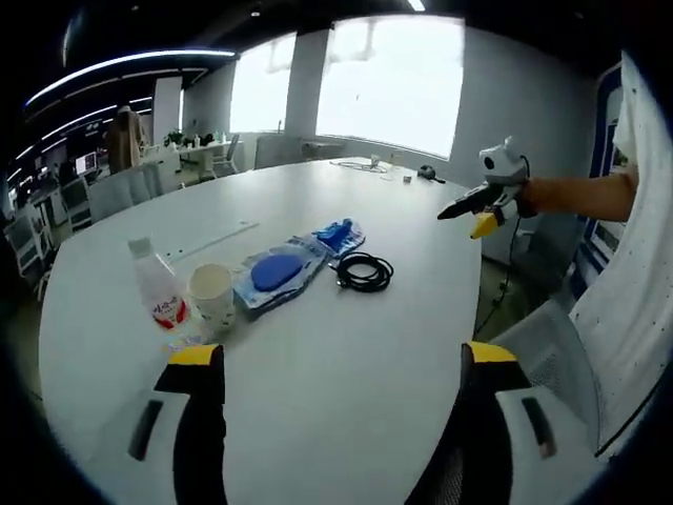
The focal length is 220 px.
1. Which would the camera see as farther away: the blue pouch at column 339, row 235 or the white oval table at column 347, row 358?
the blue pouch
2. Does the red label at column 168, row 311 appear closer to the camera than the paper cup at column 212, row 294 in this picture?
yes
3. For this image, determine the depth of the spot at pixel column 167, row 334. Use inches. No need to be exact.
about 8 in
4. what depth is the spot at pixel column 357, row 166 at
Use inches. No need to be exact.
about 60 in
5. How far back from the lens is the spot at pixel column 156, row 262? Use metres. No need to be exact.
about 0.17 m
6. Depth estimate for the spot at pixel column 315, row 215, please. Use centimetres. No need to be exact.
about 67 cm
